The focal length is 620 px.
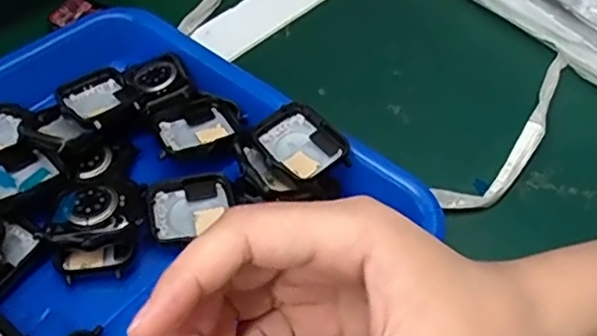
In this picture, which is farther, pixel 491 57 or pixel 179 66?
pixel 491 57

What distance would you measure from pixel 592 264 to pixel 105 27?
29.0 cm

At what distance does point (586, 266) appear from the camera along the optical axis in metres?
0.232

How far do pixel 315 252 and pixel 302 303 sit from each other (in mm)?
41

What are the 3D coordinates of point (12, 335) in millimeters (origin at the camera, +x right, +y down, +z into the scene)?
(-119, 70, 261)

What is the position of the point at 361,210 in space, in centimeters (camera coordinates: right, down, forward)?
(2.0, 1.3, 19.4)

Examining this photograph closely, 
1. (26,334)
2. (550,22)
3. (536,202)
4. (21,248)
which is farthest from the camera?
(550,22)

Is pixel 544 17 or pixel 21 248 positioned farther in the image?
pixel 544 17

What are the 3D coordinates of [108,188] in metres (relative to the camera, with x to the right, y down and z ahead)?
(-0.089, 0.010, 0.294)

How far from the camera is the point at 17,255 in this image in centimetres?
29.2

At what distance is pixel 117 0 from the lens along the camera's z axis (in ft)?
3.395

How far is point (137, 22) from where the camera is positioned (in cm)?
37.2

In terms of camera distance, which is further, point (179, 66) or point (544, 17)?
point (544, 17)

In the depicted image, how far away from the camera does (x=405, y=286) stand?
18.9cm

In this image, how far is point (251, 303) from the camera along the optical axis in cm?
22.1

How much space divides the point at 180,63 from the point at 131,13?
0.157ft

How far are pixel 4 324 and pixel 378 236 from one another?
0.554 feet

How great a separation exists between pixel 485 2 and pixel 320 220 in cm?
32.2

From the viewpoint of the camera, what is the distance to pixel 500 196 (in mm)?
347

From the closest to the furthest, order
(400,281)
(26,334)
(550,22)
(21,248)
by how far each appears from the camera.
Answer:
1. (400,281)
2. (26,334)
3. (21,248)
4. (550,22)

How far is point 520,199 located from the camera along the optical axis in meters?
0.354

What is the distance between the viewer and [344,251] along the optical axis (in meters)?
0.188

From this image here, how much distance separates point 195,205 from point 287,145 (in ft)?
0.180
